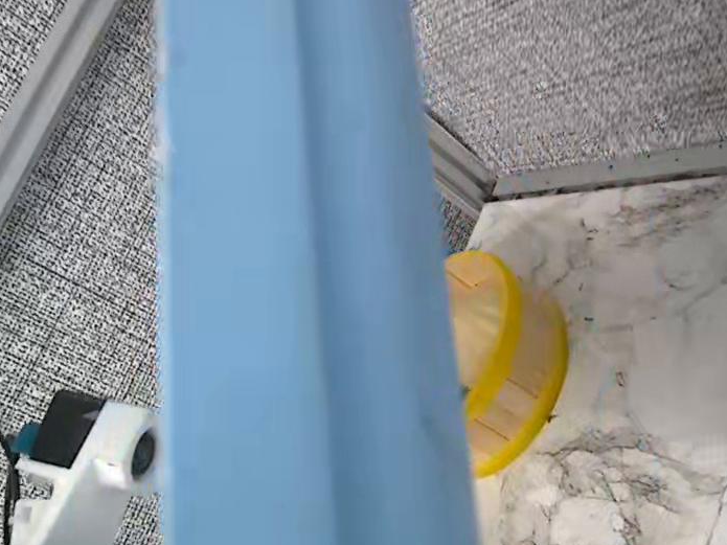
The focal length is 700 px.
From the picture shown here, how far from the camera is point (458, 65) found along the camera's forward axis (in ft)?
2.09

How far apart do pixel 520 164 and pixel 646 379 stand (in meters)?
0.32

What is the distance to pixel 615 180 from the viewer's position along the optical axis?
0.59 metres

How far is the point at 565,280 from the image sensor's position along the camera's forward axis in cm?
56.3

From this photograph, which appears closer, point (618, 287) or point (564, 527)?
point (564, 527)

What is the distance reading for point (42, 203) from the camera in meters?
0.60

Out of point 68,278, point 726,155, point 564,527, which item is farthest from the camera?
point 68,278

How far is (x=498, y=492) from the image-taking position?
509 millimetres

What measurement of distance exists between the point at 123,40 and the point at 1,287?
221 millimetres

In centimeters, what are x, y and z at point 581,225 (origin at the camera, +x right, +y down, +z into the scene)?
(18.2, -3.5, 58.0)

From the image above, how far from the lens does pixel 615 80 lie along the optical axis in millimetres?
541

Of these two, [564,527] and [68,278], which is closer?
[564,527]

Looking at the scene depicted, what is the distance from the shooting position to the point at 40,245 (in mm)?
604

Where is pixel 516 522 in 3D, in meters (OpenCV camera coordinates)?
(0.109, 0.167, 0.481)

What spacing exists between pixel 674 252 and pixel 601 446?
13.7 centimetres

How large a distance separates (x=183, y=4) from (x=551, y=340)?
471 mm

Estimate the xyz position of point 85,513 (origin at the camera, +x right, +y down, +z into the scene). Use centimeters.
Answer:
(-11.3, 9.3, 28.7)

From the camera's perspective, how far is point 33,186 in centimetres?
60.2

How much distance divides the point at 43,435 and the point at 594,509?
32.3cm

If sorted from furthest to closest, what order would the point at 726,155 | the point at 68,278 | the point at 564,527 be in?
1. the point at 68,278
2. the point at 726,155
3. the point at 564,527

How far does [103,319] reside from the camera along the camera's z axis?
62.7 cm
